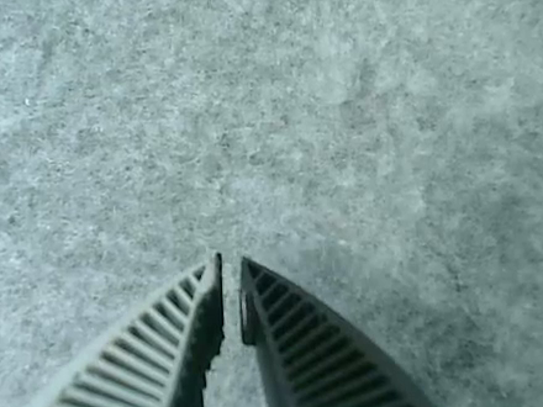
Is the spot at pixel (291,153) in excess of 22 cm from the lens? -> nope
